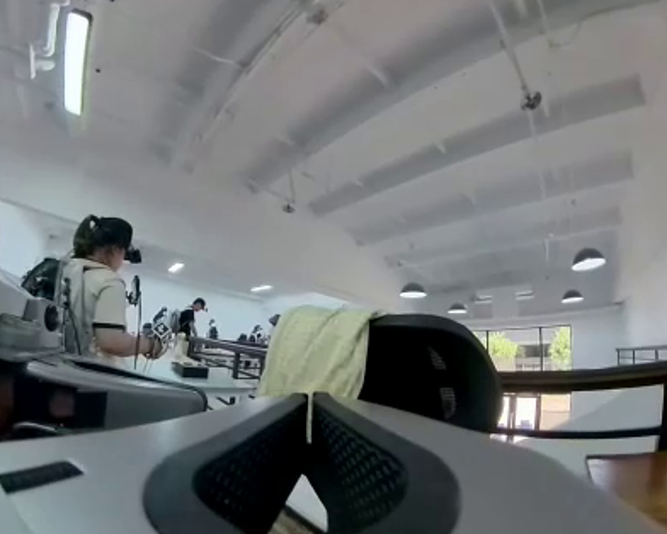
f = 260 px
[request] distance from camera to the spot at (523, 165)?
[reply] 2.93 m
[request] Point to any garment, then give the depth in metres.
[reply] (315, 351), 0.21 m
